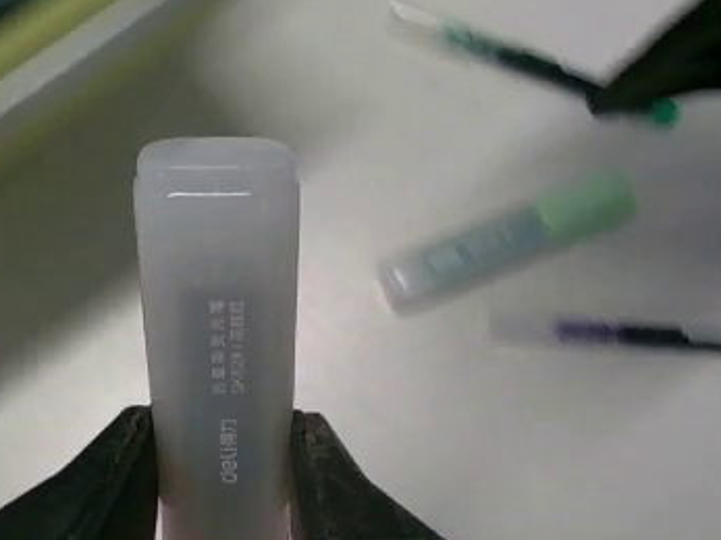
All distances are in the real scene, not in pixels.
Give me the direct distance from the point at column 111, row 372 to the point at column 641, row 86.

approximately 23.7 centimeters

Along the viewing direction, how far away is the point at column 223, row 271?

approximately 12.1 centimeters

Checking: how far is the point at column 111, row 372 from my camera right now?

approximately 35.2 centimeters

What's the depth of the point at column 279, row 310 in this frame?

approximately 12.7 centimeters

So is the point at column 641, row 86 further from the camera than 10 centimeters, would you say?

yep

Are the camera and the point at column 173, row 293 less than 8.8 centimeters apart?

nope

